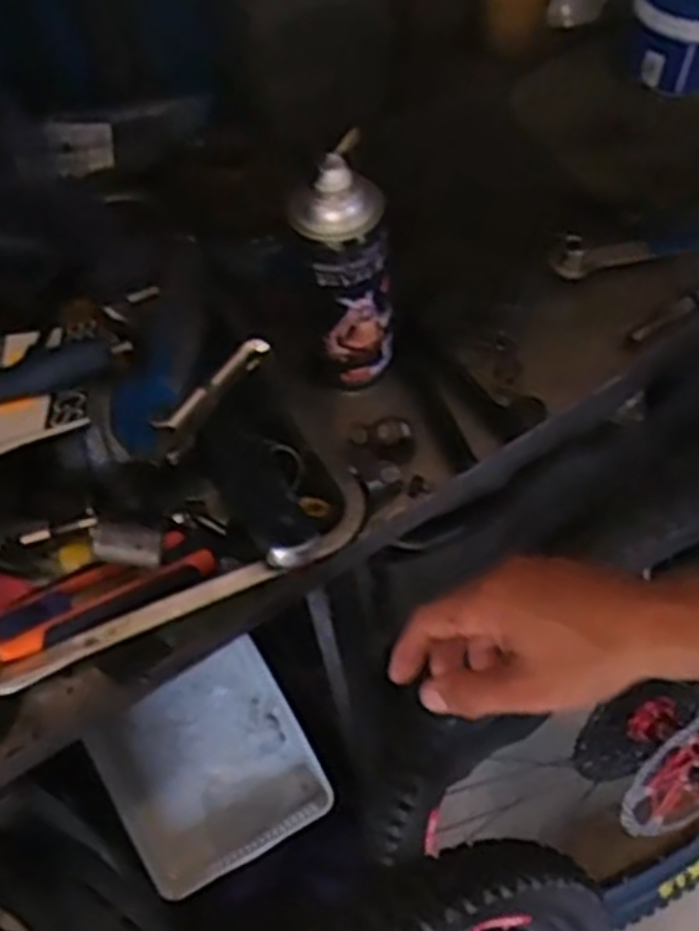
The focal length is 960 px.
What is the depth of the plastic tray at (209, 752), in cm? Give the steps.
Edges: (122, 825), (300, 725)
Real size: about 27.2 cm
Size in pixels = sqrt((300 - 122)^2 + (825 - 725)^2) = 204 px
Depth = focal length * real size / size in pixels = 960 * 27.2 / 204 = 128.0 cm
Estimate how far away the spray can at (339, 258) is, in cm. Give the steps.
Edges: (324, 155), (379, 377)
Real size: about 15.7 cm
Size in pixels = sqrt((379 - 324)^2 + (377 - 155)^2) = 229 px
Depth = focal length * real size / size in pixels = 960 * 15.7 / 229 = 65.8 cm
